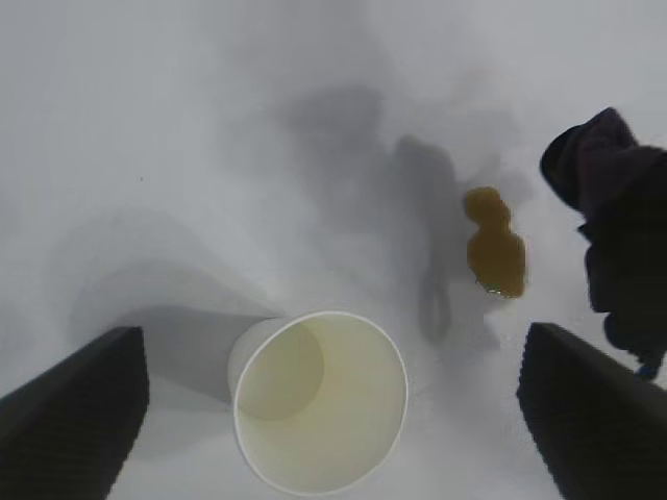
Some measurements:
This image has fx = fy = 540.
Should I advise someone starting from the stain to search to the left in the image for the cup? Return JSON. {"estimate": "yes"}
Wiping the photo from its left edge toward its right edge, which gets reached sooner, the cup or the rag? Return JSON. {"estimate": "the cup"}
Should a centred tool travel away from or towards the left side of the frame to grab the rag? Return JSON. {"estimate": "away from"}
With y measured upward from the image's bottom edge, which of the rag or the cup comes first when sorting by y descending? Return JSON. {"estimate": "the rag"}
